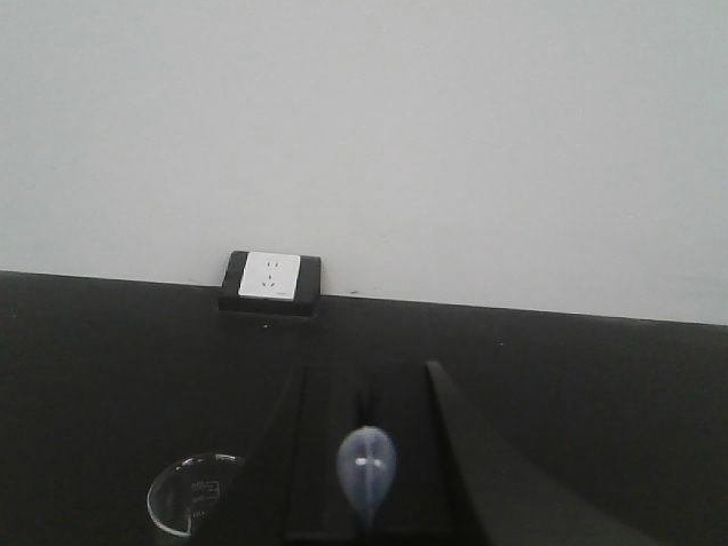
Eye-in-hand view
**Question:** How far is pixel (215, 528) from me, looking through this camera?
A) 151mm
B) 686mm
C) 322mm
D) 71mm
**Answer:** D) 71mm

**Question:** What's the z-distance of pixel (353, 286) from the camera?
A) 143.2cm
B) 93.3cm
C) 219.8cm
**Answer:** B) 93.3cm

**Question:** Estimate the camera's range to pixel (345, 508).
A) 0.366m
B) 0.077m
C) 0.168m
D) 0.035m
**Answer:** B) 0.077m

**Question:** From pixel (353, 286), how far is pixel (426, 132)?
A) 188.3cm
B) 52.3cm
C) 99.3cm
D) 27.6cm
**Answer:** D) 27.6cm

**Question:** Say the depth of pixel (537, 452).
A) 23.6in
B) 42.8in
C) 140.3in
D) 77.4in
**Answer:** A) 23.6in

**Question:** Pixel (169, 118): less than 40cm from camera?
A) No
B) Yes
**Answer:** A) No

